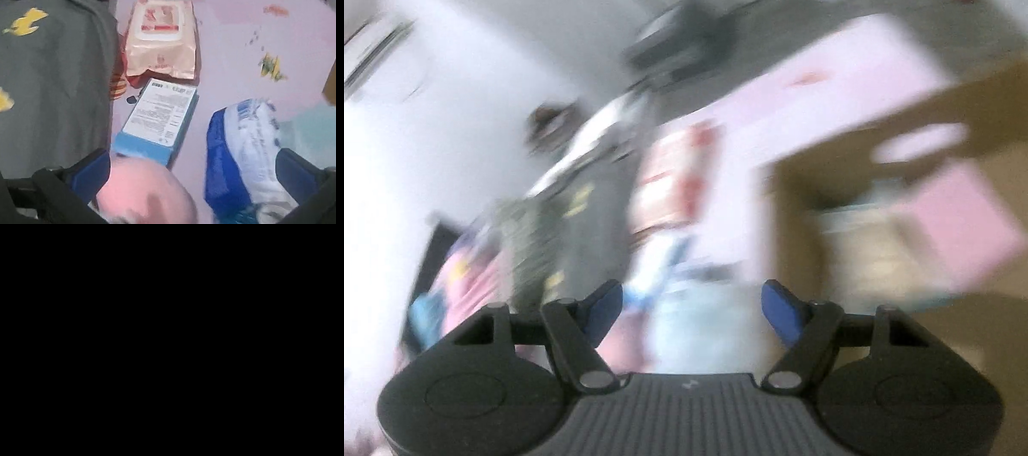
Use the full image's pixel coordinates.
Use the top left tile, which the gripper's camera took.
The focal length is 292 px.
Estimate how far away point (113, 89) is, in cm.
41.0
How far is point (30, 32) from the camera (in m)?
0.373
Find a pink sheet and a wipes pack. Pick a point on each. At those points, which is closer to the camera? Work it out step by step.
Pink sheet: at (288, 36), depth: about 53.6 cm
Wipes pack: at (161, 36), depth: about 42.3 cm
Depths: 42.3 < 53.6
Closer to the camera: wipes pack
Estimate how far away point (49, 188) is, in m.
0.079
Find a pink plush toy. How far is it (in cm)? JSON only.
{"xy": [147, 201], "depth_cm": 22.6}
